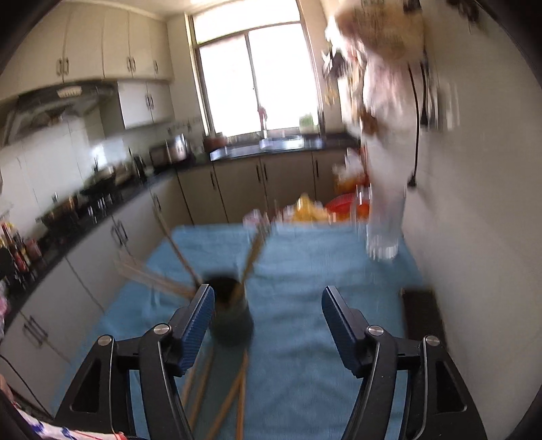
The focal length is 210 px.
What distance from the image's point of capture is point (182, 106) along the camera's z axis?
175.4 cm

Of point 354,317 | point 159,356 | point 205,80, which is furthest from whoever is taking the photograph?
point 205,80

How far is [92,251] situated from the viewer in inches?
32.03

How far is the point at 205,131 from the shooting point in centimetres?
189.0

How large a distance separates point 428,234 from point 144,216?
1.523 meters

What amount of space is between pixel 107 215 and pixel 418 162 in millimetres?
1456

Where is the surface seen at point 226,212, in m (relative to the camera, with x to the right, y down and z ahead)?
(-0.344, -0.181, 1.723)

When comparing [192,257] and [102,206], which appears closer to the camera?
[192,257]

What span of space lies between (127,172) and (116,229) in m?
0.923

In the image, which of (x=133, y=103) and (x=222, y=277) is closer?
(x=222, y=277)

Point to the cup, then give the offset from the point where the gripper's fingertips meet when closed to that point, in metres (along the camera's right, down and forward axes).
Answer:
[232, 318], offset (-0.048, 0.079, 0.134)

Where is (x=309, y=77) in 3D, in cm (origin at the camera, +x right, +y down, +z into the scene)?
(39.4, -147.0, 151.1)

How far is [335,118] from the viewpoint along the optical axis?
155.1 cm

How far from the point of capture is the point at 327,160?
4.362 feet

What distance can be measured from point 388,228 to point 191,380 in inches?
18.37

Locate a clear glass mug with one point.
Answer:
[384, 230]

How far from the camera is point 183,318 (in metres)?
0.082

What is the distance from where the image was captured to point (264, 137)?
1769mm

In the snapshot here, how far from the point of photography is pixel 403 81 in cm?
38.1
